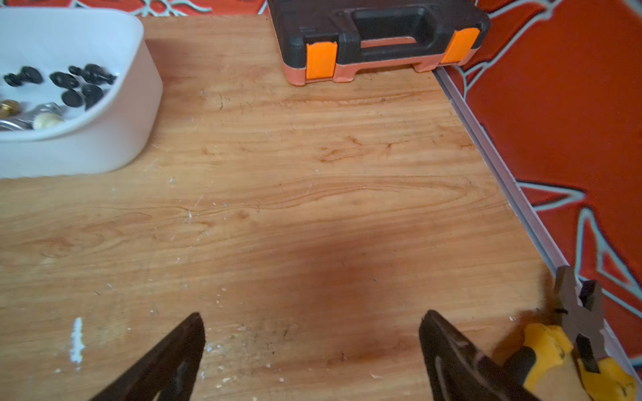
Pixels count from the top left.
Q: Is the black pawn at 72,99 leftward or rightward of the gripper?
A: To bring the tool in line with the black pawn at 72,99, nudge it left.
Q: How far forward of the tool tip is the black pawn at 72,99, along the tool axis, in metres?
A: Moving straight along its axis, the tool tip reaches the level of the black pawn at 72,99 after 0.201 m.
